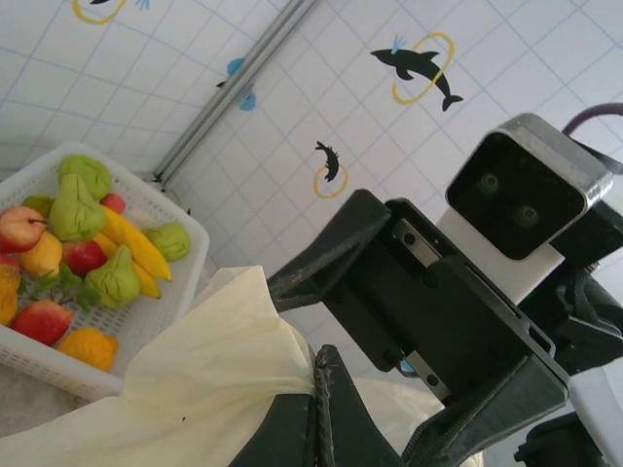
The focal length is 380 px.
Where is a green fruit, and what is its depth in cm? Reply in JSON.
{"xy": [76, 218], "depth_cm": 49.4}
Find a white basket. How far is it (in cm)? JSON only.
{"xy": [139, 321], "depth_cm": 55.5}
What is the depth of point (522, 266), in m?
0.161
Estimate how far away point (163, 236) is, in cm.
61.2
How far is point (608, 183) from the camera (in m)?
0.128
